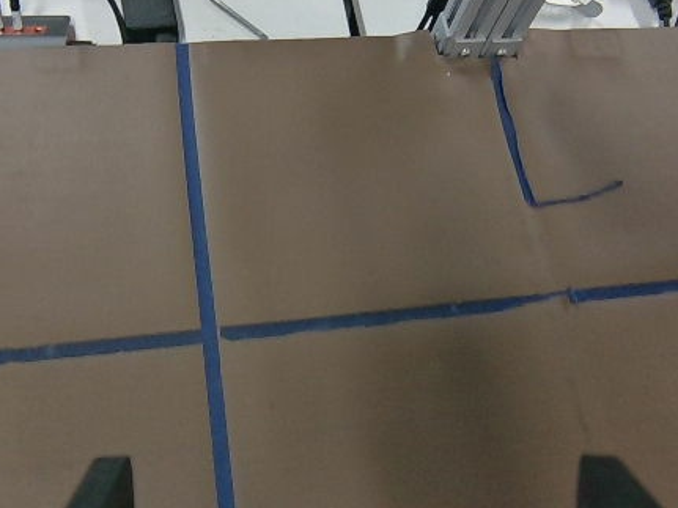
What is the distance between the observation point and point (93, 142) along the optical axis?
50.4 cm

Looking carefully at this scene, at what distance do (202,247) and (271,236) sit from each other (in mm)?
48

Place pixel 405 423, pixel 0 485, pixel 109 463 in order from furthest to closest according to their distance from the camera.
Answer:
pixel 405 423 > pixel 0 485 > pixel 109 463

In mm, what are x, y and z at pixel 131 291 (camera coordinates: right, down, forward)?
(-135, 25, 470)

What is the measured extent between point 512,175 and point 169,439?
310mm

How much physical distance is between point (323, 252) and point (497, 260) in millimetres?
126

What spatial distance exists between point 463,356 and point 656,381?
0.448ft

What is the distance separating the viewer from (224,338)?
1.542ft

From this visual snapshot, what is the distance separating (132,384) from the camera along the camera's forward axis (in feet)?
1.474

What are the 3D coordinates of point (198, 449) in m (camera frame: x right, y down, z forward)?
(-0.084, 0.117, 0.443)

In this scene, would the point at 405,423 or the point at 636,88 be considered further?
the point at 636,88

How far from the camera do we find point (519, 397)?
49.1 centimetres

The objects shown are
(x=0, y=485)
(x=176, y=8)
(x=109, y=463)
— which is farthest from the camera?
(x=176, y=8)

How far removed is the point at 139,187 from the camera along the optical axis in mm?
498

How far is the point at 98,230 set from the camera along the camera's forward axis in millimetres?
482

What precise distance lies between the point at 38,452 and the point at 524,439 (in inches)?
11.77

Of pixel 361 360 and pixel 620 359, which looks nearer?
pixel 361 360

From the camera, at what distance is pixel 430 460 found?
1.526 ft

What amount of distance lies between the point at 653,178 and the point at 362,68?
0.795 feet

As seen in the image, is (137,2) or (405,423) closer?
(405,423)

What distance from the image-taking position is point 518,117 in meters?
0.576

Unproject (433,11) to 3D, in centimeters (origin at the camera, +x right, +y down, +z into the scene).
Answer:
(7.6, -19.6, 58.2)

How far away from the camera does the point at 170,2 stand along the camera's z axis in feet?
2.022
